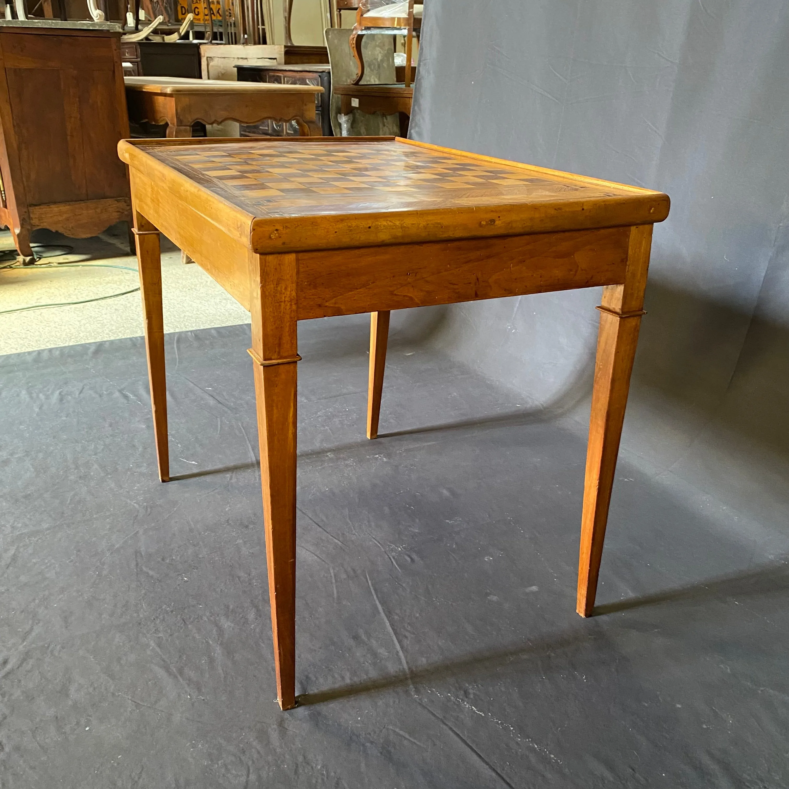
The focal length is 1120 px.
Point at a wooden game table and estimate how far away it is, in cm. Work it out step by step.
Location: (383, 267)
Endpoints: (138, 256), (639, 303)
Size in the image = √((639 − 138)² + (303 − 256)²) = 503 px
Actual size ≈ 88.0 cm
Depth = focal length × actual size / size in the image = 1120 × 88.0 / 503 = 195.9 cm
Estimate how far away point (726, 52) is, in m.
2.572
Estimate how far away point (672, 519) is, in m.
2.663
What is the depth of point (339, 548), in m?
2.518
